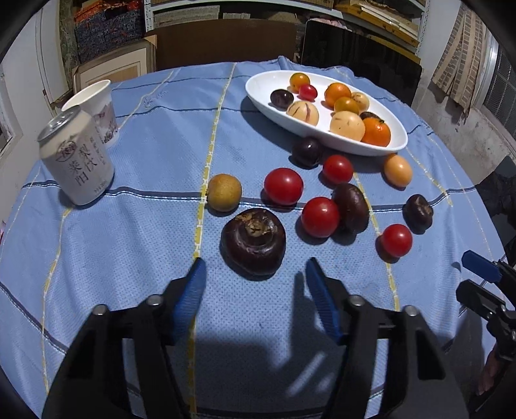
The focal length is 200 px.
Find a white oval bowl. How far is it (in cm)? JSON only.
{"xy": [258, 84], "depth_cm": 26.5}
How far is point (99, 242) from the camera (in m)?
0.133
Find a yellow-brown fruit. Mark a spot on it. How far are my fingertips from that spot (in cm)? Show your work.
Where the fingertips would meet: pixel (254, 264), depth ≈ 13.1 cm
Yellow-brown fruit: pixel (224, 192), depth ≈ 14.4 cm
Forward = object depth - fingertip depth = 14.4 - 13.1 = 1.3 cm
Right of the fingertips ≈ -2.2 cm
Down from the fingertips ≈ -5.0 cm
Total distance = sqrt(forward^2 + right^2 + down^2) = sqrt(1.3^2 + (-2.2)^2 + (-5.0)^2) = 5.6 cm
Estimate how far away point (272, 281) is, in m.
0.131
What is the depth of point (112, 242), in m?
0.135
